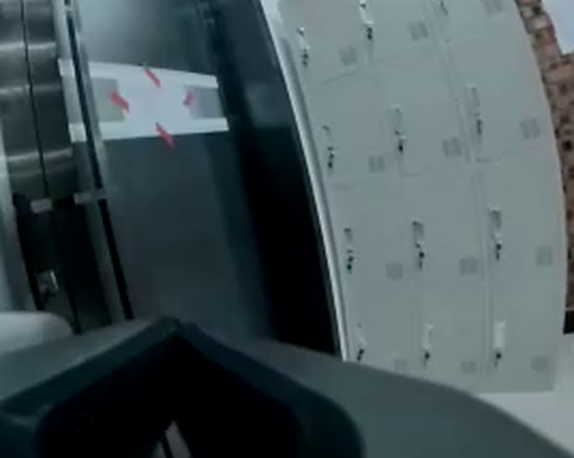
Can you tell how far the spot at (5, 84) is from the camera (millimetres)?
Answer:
471 mm.
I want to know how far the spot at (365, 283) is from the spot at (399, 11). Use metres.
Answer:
1.103 m.
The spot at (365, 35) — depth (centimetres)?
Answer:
116.8 cm.
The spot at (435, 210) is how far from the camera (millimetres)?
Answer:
1266 mm.
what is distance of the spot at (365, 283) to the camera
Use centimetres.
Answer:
147.4 cm.
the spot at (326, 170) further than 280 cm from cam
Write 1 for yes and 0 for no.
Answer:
0
